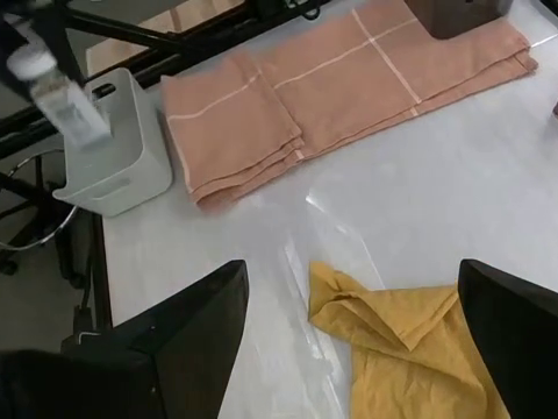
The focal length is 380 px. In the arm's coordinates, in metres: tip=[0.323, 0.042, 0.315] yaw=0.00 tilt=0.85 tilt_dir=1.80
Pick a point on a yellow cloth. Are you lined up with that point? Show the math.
Yellow cloth: at (422, 378)
Spot straight below the gripper: (409, 363)
Gap right in the picture ≈ 0.012 m
Gap up in the picture ≈ -0.014 m
Picture right, in the arm's axes = (cos(yaw), sin(yaw)) = (cos(0.00), sin(0.00)) = (1.000, 0.000)
Picture up, in the arm's axes = (-sin(yaw), cos(yaw)) = (0.000, 1.000)
Move = gap right × picture right + gap up × picture up = 0.012 × (1.000, 0.000) + (-0.014) × (0.000, 1.000) = (0.012, -0.014) m
Goal = tip + move = (0.323, 0.042) + (0.012, -0.014) = (0.335, 0.028) m
Distance to move = √(0.012² + (-0.014)²) = 0.018 m
Lined up (within 0.02 m)? 0.018 < 0.02, so yes
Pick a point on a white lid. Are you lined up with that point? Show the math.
White lid: at (31, 62)
Spot straight below the gripper: (409, 363)
Gap right in the picture ≈ -0.321 m
Gap up in the picture ≈ 0.254 m
Picture right, in the arm's axes = (cos(yaw), sin(yaw)) = (cos(0.00), sin(0.00)) = (1.000, 0.000)
Picture up, in the arm's axes = (-sin(yaw), cos(yaw)) = (0.000, 1.000)
Move = gap right × picture right + gap up × picture up = -0.321 × (1.000, 0.000) + 0.254 × (0.000, 1.000) = (-0.321, 0.254) m
Goal = tip + move = (0.323, 0.042) + (-0.321, 0.254) = (0.002, 0.296) m
Distance to move = √((-0.321)² + 0.254²) = 0.409 m
Lined up (within 0.02 m)? 0.409 ≥ 0.02, so no
